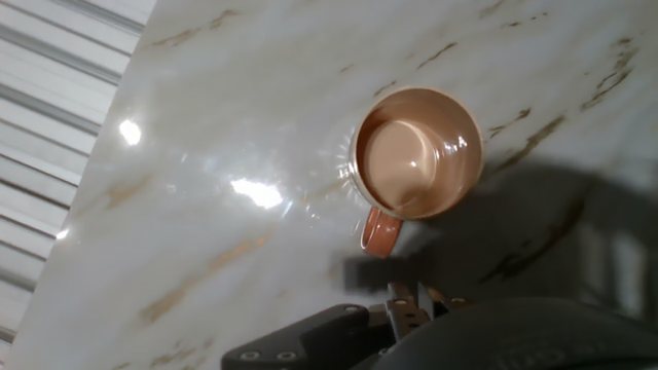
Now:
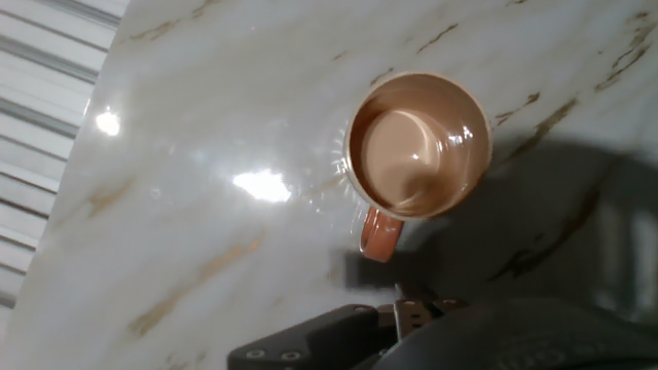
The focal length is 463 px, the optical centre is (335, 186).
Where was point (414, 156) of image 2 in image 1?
[412, 163]
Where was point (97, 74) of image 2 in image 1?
[119, 77]
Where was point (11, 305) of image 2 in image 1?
[31, 289]
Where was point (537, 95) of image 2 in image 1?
[527, 110]
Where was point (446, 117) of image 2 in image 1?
[443, 128]
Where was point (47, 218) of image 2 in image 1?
[68, 209]
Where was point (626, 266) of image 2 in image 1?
[606, 273]
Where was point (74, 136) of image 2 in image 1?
[96, 134]
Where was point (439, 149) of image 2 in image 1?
[436, 157]
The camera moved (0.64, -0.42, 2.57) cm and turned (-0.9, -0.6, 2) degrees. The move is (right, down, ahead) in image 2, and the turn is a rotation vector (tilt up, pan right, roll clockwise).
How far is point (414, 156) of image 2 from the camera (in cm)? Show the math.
Match in image 1: (412, 163)
Lens distortion: small
Without the rotation = (412, 163) rotated by (0.9, 0.6, -2) degrees = (416, 153)
Disparity in y = 153 - 156 = -3 px, too small to triangulate
Estimated depth ~ 36.0 cm
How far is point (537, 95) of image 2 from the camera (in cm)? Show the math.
Match in image 1: (527, 110)
Lens distortion: small
Without the rotation = (527, 110) rotated by (0.9, 0.6, -2) degrees = (530, 95)
Disparity in x = 530 - 537 = -7 px, too small to triangulate
Estimated depth ~ 36.3 cm
